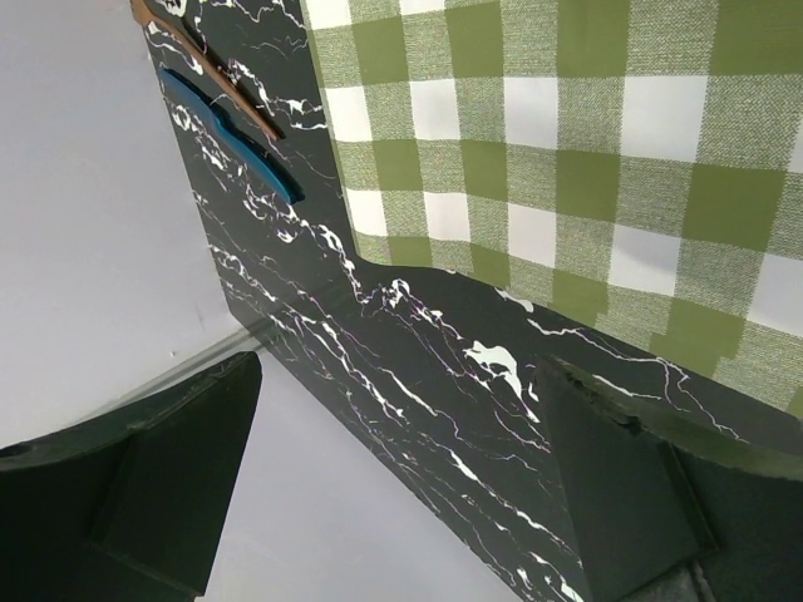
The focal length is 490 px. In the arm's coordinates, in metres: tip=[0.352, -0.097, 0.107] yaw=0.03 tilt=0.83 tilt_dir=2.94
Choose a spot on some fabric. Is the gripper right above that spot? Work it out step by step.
Fabric: at (592, 157)
Where the gripper would land: (570, 250)
Error right in the image ≈ 0.000 m
Error up in the image ≈ 0.040 m
Image right, in the arm's axes = (cos(yaw), sin(yaw)) = (cos(0.03), sin(0.03)) = (1.000, 0.030)
Image up, in the arm's axes = (-sin(yaw), cos(yaw)) = (-0.030, 1.000)
Move = error right × image right + error up × image up = 0.000 × (1.000, 0.030) + 0.040 × (-0.030, 1.000) = (-0.001, 0.040) m
New position = tip + move = (0.352, -0.097) + (-0.001, 0.040) = (0.351, -0.057) m
Length of the move = √((-0.001)² + 0.040²) = 0.040 m
Lined up (within 0.02 m)? 0.040 ≥ 0.02, so no
